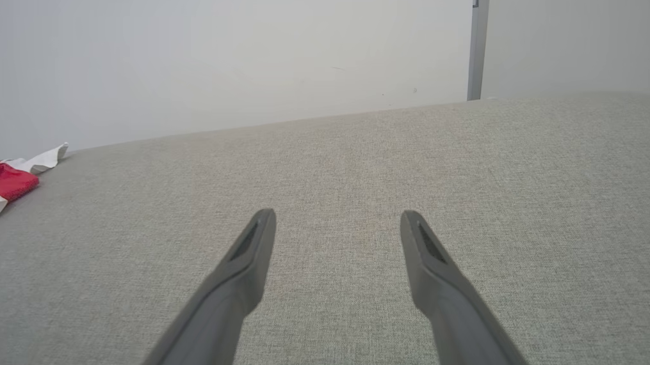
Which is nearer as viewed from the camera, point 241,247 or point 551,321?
point 241,247

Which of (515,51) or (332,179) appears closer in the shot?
(332,179)

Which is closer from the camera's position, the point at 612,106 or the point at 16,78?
the point at 612,106

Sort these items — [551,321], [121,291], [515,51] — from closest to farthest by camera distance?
[551,321]
[121,291]
[515,51]

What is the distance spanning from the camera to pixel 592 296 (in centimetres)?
17.4

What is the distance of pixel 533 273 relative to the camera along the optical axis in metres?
0.191

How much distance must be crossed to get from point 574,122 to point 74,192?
572 millimetres

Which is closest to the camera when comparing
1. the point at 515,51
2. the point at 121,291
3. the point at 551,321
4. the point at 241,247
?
the point at 241,247

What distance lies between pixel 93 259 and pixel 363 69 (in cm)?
51.9

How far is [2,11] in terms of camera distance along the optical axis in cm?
57.8

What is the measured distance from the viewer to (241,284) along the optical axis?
0.081 meters

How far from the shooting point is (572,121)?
1.058ft

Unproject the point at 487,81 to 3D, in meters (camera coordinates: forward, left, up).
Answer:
(0.600, -0.318, 0.198)

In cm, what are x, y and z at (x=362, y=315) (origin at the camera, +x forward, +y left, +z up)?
(19.1, -2.2, -7.8)

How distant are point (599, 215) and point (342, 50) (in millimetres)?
494

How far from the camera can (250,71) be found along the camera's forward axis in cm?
63.3

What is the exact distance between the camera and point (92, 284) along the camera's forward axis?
0.826 feet

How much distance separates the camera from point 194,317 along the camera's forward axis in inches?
2.71

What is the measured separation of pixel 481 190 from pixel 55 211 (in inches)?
17.29

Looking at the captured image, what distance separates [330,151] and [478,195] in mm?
153

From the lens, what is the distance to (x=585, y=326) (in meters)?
0.163

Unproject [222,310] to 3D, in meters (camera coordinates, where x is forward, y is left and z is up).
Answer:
(0.073, 0.023, -0.028)

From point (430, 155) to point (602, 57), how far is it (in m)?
0.518
